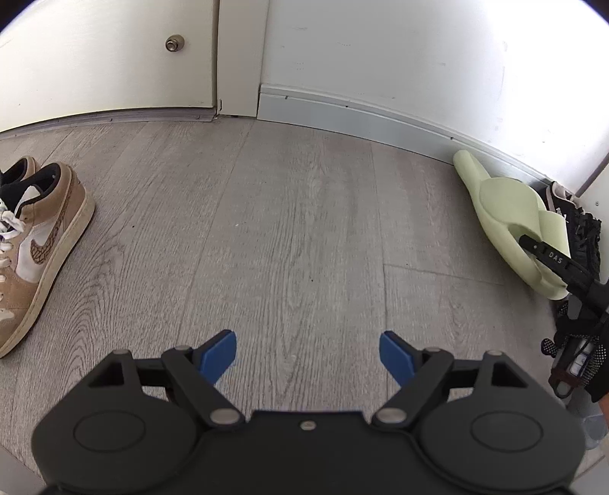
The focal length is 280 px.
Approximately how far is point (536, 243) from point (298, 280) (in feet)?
0.977

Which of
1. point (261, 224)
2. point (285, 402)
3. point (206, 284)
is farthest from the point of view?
point (261, 224)

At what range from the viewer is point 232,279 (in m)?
0.270

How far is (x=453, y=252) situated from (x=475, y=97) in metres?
0.267

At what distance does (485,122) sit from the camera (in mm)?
379

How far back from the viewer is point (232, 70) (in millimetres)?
343

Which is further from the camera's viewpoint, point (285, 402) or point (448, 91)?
point (448, 91)

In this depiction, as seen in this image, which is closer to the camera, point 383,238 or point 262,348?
point 262,348

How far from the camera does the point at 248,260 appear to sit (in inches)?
11.20

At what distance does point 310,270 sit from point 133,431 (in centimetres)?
25.0

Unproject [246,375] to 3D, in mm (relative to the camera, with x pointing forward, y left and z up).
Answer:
(226, 57, -95)

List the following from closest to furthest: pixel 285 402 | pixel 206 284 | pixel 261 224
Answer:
pixel 285 402
pixel 206 284
pixel 261 224

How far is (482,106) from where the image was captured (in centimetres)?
35.4

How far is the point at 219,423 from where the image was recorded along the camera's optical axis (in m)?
0.055

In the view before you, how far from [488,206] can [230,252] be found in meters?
0.326

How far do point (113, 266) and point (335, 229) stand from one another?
0.257m

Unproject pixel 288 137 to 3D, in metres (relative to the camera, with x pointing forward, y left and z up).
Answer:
(0.405, 0.036, 0.195)

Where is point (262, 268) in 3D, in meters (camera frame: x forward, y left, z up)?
(0.282, 0.050, -0.004)

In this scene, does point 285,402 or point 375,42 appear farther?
point 375,42

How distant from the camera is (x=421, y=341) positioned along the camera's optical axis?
27.0 centimetres

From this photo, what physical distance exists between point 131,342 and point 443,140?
526 mm

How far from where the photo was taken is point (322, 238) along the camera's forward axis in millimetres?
315

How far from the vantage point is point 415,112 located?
15.52 inches
